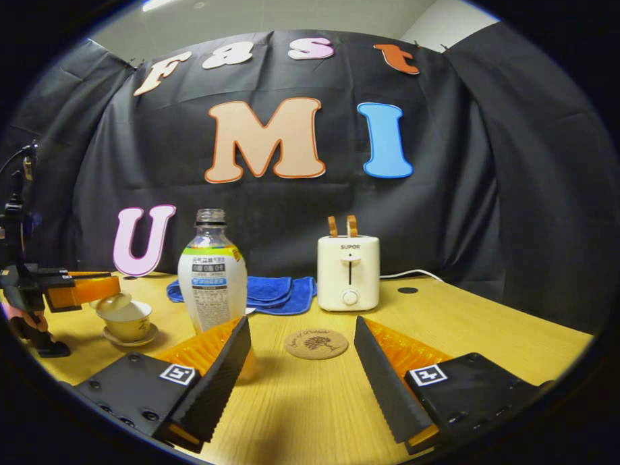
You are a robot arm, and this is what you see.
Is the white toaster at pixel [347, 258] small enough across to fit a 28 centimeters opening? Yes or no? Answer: Yes
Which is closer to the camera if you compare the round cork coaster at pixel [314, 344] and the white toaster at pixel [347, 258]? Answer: The round cork coaster
